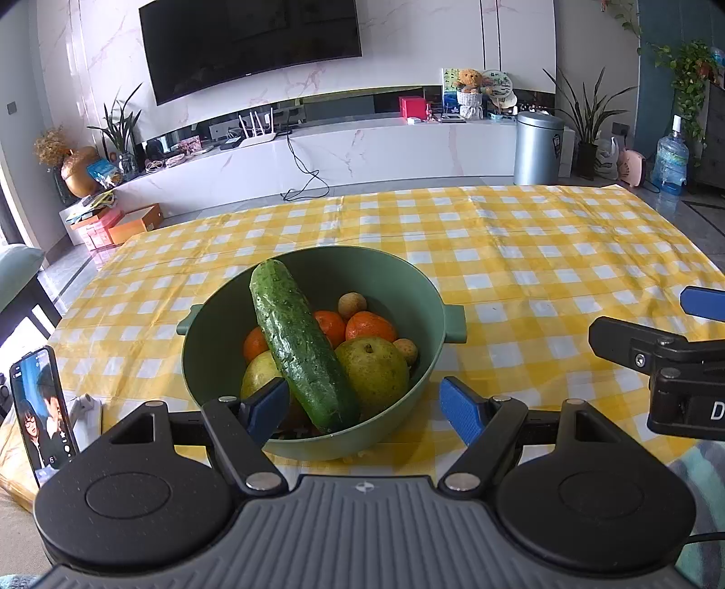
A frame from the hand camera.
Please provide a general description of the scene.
The scene shows an indoor room with a table covered by a yellow and white checked cloth, on which a bowl of assorted produce rests. Black gripper parts occupy the foreground, and a phone is visible at the left. Behind the table are a pale marbled wall, a long low counter with various items, and several potted plants.
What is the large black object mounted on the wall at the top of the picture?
A flat-screen television.
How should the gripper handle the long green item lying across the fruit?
It should grasp the item gently around its middle and lift it slowly so that the produce beneath it is not disturbed.
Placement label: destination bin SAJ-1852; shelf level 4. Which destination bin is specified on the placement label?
Bin SAJ-1852.
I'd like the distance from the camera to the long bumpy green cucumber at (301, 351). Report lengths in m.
~0.20 meters
